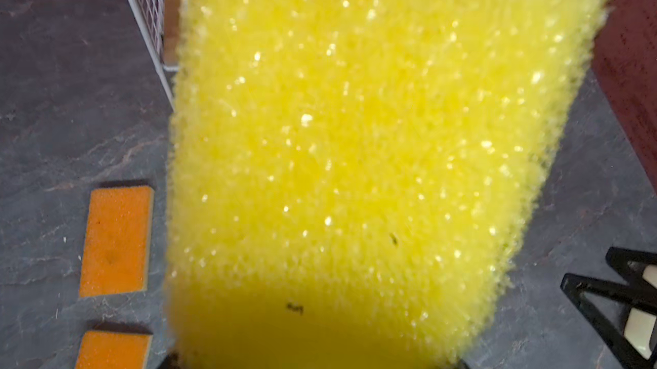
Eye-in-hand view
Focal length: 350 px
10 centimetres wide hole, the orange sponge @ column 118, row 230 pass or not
Yep.
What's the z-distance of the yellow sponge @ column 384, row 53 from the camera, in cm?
Roughly 5.6 centimetres from the viewpoint.
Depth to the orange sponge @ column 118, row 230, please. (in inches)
The camera is 16.3 inches from the orange sponge @ column 118, row 230.
